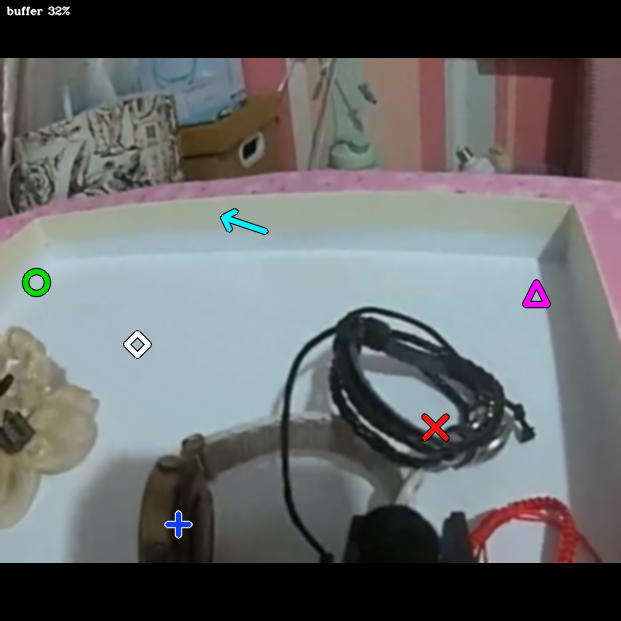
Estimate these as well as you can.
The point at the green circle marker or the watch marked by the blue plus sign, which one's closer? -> The watch marked by the blue plus sign
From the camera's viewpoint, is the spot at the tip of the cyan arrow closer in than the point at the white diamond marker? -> Nope
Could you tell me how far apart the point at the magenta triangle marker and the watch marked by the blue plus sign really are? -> 7.5 inches
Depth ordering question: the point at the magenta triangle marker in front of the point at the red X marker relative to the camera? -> Nope
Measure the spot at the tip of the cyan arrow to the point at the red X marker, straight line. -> 7.0 inches
